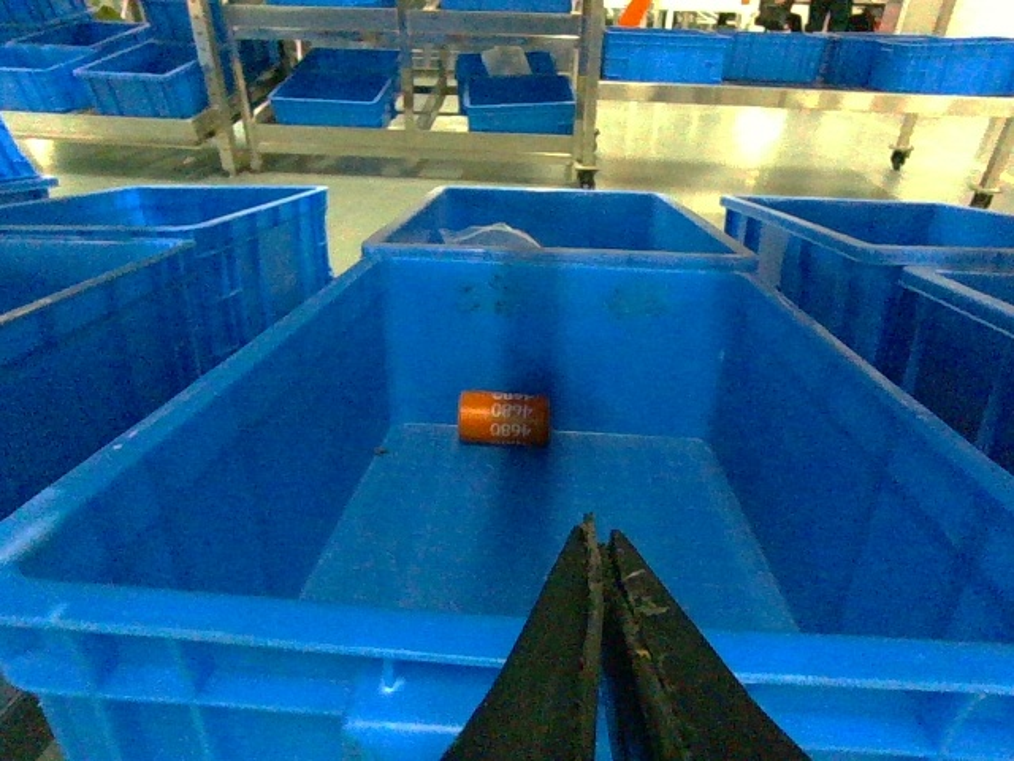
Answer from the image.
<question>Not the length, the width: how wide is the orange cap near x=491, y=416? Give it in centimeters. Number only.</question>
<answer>4.4</answer>
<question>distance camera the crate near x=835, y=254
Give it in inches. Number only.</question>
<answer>24.6</answer>
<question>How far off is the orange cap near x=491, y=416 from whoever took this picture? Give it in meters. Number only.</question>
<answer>0.546</answer>
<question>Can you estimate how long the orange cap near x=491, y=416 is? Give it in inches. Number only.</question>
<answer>3.1</answer>
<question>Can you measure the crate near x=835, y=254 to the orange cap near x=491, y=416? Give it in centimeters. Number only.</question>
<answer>37.7</answer>
